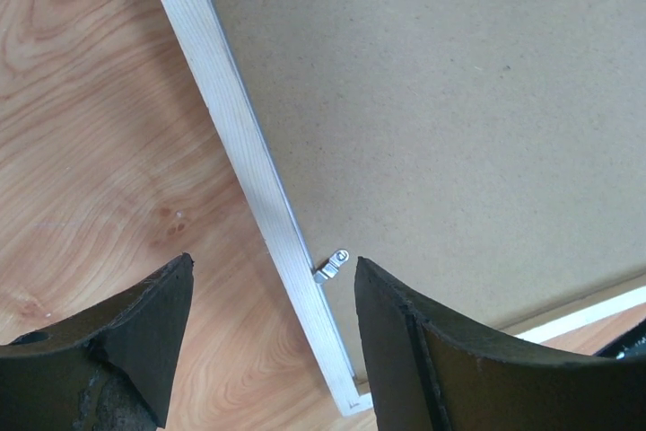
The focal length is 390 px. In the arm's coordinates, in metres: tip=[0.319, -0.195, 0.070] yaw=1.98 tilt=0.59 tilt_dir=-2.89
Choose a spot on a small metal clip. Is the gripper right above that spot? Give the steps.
Small metal clip: at (326, 273)
Where the gripper would land: (263, 228)
Offset right in the image ≈ 0.034 m
Offset up in the image ≈ -0.029 m
Image right, in the arm's axes = (cos(yaw), sin(yaw)) = (cos(1.98), sin(1.98)) = (-0.398, 0.917)
Image up, in the arm's axes = (-sin(yaw), cos(yaw)) = (-0.917, -0.398)
Move = offset right × image right + offset up × image up = 0.034 × (-0.398, 0.917) + (-0.029) × (-0.917, -0.398) = (0.013, 0.043) m
Goal = tip + move = (0.319, -0.195) + (0.013, 0.043) = (0.332, -0.152) m
Distance to move = √(0.013² + 0.043²) = 0.045 m
Lined up (within 0.02 m)? 0.045 ≥ 0.02, so no
